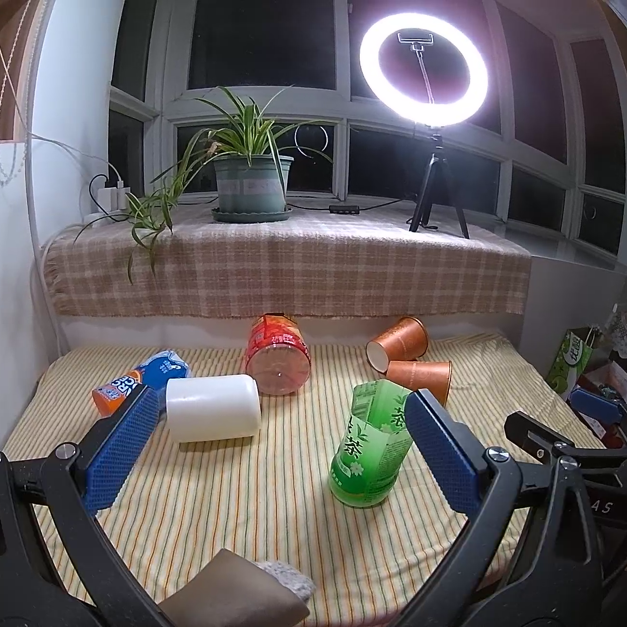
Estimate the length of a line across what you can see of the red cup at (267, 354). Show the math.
True size ≈ 8.1 cm
Opposite edges: (244, 357), (309, 351)
Apparent size = sqrt((309 - 244)^2 + (357 - 351)^2) = 65 px
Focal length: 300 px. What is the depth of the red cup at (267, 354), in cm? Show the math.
Depth = focal length * true size / apparent size = 300 * 8.1 / 65 = 37.4 cm
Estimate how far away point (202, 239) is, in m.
0.415
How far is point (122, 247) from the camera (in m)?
0.409
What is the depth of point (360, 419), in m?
0.200
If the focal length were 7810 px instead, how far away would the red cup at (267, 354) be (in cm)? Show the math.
Depth = focal length * true size / apparent size = 7810 * 8.1 / 65 = 973.2 cm
